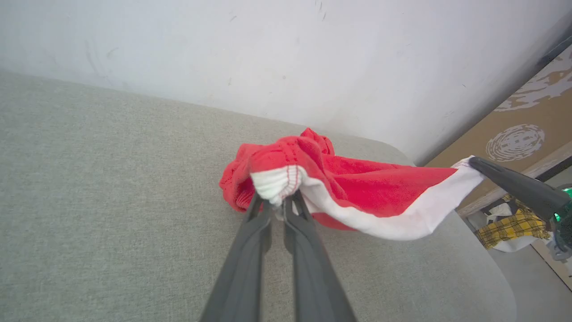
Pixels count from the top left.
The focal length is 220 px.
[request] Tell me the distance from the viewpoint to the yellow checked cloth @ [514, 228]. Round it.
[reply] 109 cm
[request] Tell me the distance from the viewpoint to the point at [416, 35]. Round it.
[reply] 56 cm
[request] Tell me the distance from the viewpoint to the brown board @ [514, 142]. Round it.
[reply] 76 cm
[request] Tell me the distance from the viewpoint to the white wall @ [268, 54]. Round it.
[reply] 49 cm
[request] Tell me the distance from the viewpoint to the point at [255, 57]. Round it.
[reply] 49 cm
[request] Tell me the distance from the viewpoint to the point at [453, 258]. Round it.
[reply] 39 cm
